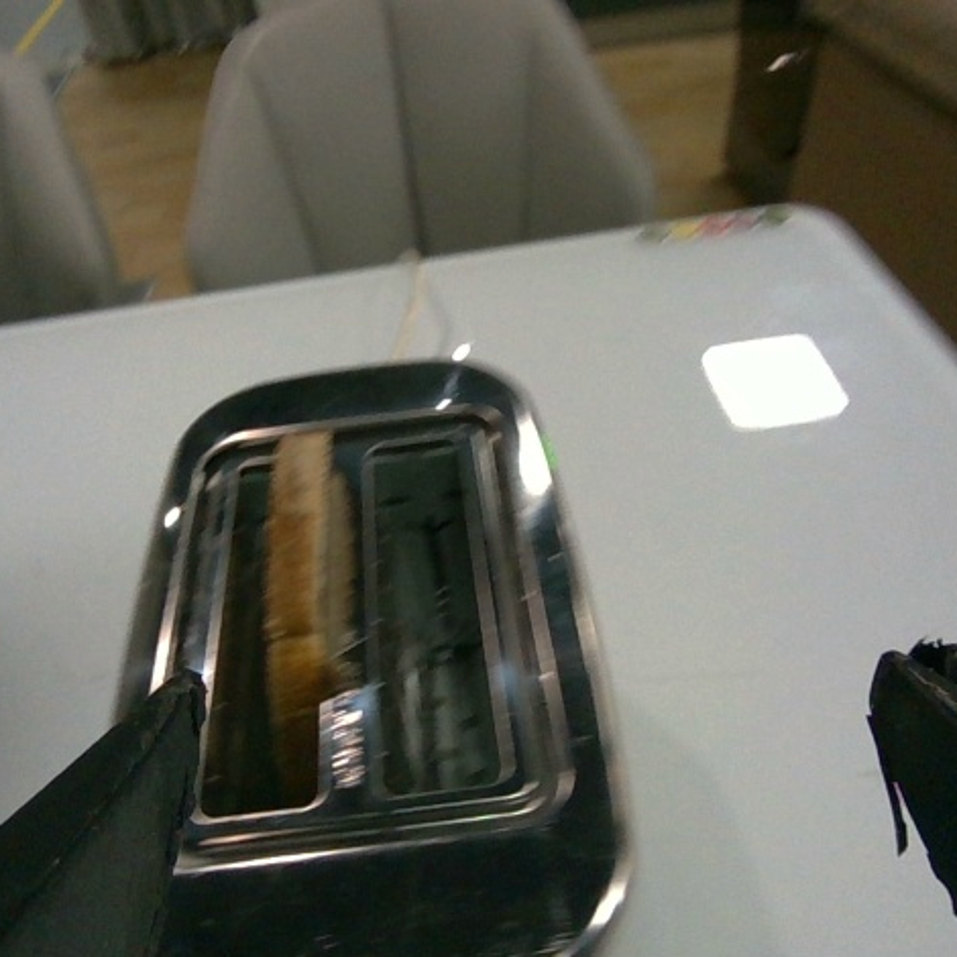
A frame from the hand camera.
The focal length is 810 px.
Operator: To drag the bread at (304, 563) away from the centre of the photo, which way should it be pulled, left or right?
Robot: Left.
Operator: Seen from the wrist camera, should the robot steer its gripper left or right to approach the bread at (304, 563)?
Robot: Left.
